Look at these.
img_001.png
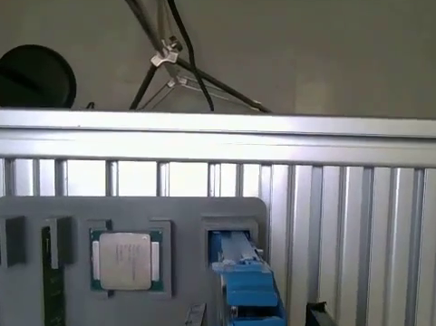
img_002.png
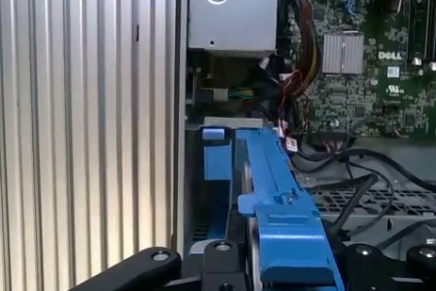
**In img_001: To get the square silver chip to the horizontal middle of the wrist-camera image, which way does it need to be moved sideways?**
Right.

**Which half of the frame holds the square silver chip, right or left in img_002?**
Right.

